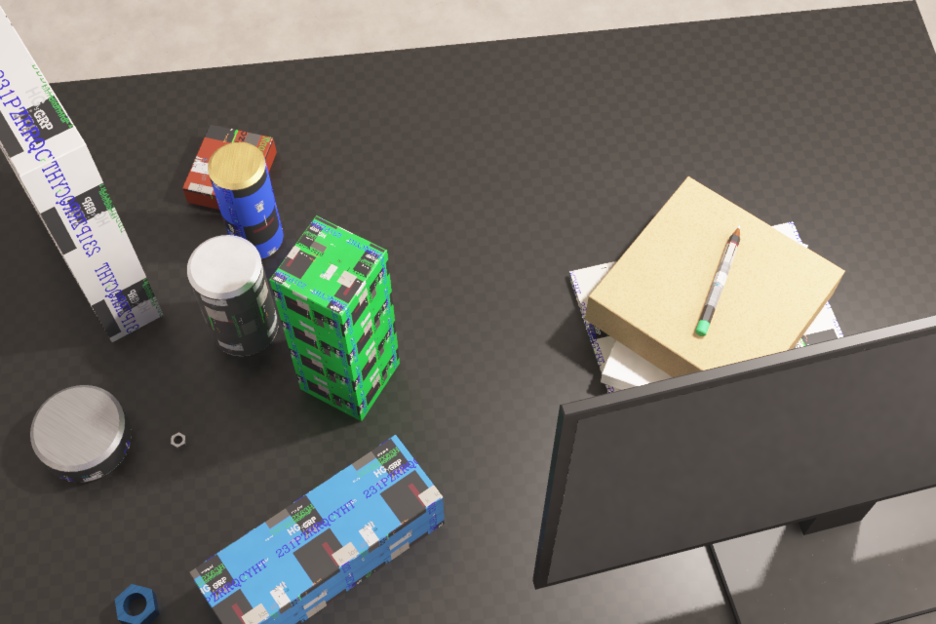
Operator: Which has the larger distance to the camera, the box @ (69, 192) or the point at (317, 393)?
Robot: point at (317, 393)
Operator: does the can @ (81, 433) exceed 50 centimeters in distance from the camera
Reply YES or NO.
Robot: YES
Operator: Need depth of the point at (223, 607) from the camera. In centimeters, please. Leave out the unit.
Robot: 102.8
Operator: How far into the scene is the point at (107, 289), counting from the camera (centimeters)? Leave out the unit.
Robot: 114.9
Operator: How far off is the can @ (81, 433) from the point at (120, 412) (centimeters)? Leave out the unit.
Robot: 3.8
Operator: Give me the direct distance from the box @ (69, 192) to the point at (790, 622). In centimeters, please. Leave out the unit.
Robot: 70.2
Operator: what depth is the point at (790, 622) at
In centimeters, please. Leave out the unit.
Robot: 108.3
